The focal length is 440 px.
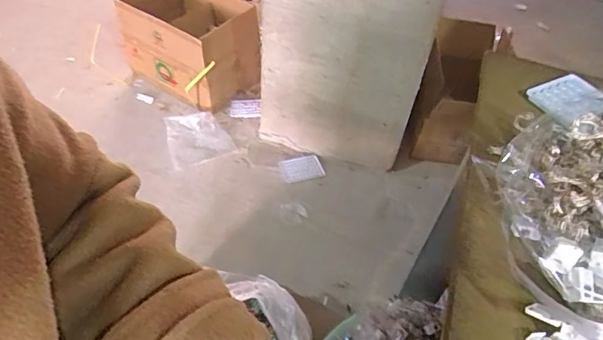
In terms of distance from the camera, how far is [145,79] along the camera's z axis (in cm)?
153.6

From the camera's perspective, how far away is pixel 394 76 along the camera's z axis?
1.110m

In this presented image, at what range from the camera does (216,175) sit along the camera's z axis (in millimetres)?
1349

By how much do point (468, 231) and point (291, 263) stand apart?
31.95 inches

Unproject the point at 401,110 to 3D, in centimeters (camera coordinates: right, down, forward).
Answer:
(26.4, -15.8, 117.5)

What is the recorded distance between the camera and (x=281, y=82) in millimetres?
1230

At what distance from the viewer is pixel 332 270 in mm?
1153

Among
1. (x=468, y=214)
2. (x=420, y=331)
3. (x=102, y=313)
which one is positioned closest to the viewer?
(x=102, y=313)

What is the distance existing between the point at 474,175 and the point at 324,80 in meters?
0.767

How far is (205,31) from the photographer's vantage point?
4.923 feet

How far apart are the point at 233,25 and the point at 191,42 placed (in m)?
0.197

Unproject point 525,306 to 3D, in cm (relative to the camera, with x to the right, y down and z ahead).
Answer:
(18.5, 11.3, 36.7)

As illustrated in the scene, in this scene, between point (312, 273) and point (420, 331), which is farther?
point (312, 273)

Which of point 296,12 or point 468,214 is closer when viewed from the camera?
point 468,214

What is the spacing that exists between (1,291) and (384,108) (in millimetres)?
1098

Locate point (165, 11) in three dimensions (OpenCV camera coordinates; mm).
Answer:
(-454, -529, 1486)

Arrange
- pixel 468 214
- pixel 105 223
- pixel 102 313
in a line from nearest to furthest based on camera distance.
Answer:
pixel 102 313 → pixel 105 223 → pixel 468 214

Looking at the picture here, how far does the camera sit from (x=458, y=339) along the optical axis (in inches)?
13.76

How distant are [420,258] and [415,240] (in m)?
0.310

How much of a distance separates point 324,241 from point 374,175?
29.1cm

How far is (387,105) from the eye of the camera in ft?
3.844

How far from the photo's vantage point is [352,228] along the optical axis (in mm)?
1255

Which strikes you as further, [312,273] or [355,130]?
[355,130]
